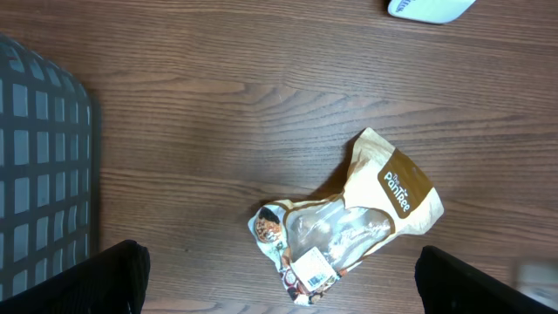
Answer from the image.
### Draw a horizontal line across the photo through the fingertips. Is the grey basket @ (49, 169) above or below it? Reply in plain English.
In the photo, the grey basket @ (49, 169) is above the fingertips.

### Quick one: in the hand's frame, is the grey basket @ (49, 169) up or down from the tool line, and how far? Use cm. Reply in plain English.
You'd move 4.2cm down.

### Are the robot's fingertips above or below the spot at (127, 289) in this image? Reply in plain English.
The robot's fingertips appear above the spot at (127, 289) in the image.

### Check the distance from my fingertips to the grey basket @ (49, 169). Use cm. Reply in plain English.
24.5cm from the fingertips.

